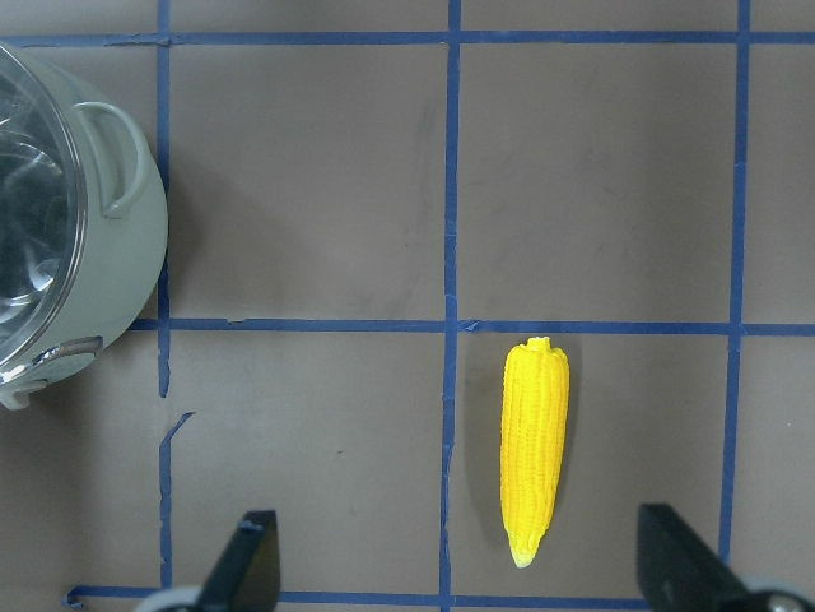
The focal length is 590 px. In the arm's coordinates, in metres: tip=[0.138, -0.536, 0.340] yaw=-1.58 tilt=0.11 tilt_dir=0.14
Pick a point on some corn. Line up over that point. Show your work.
Corn: at (536, 372)
Where the gripper would land: (435, 380)
Error right in the picture ~ 0.078 m
Error up in the picture ~ 0.010 m
Picture right, in the arm's axes = (cos(yaw), sin(yaw)) = (cos(-1.58), sin(-1.58)) = (-0.009, -1.000)
Picture up, in the arm's axes = (-sin(yaw), cos(yaw)) = (1.000, -0.009)
Move = error right * picture right + error up * picture up = 0.078 * (-0.009, -1.000) + 0.010 * (1.000, -0.009) = (0.009, -0.078) m
Goal = tip + move = (0.138, -0.536) + (0.009, -0.078) = (0.147, -0.614) m
Length of the move = sqrt(0.009**2 + (-0.078)**2) = 0.079 m
Lined up before the move (within 0.02 m)? 0.079 >= 0.02, so no
